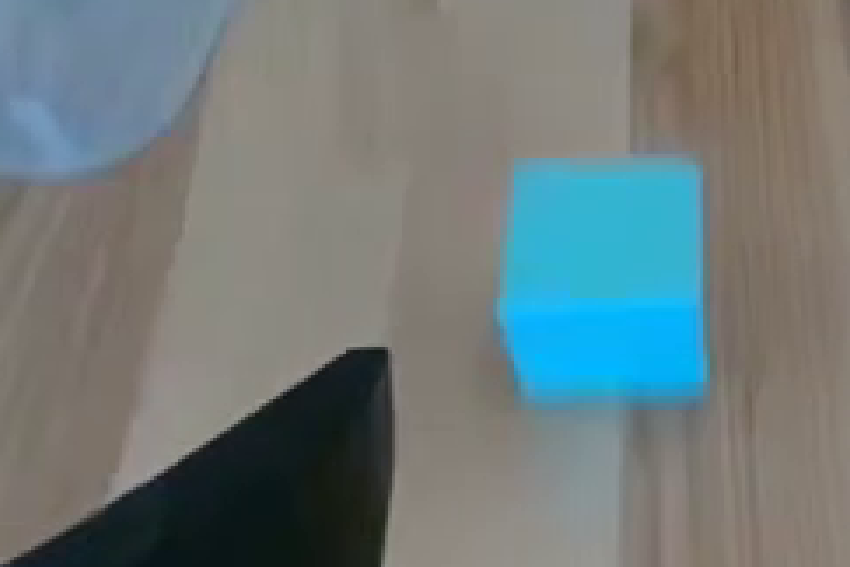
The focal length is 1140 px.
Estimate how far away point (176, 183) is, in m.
0.240
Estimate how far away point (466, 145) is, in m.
0.233
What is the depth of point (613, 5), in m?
0.252
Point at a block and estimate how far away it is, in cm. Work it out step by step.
Pixel: (603, 323)
Endpoints: (601, 159), (601, 397)
Apparent size = 397 - 159 = 238 px
Real size: about 3.9 cm
Depth = focal length * real size / apparent size = 1140 * 3.9 / 238 = 18.7 cm
